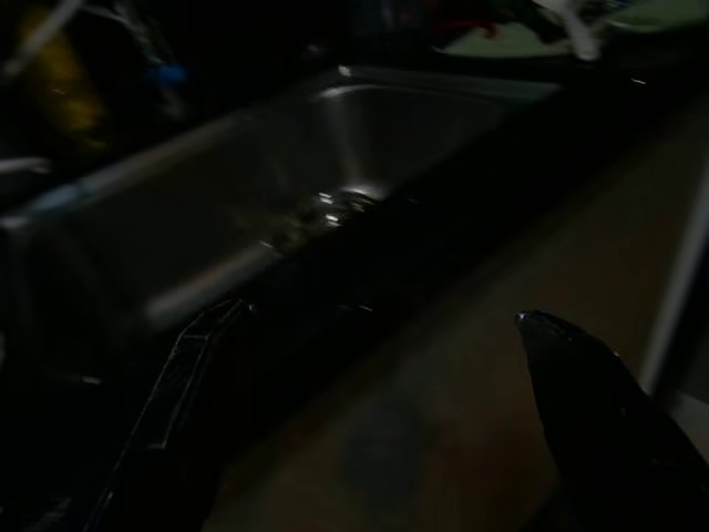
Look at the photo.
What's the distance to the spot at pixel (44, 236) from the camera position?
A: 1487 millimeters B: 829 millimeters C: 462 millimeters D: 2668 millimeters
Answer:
C
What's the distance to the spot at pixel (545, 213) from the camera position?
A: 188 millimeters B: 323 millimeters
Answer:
B
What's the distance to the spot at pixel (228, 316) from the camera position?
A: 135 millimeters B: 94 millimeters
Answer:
B
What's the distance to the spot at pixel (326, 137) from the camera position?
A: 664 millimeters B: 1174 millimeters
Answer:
A
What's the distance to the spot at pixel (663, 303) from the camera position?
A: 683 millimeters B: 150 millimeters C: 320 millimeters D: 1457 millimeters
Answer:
A
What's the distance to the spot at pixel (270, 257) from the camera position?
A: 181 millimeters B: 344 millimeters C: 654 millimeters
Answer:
C
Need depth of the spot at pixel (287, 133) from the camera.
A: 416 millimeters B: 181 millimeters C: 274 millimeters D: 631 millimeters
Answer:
D
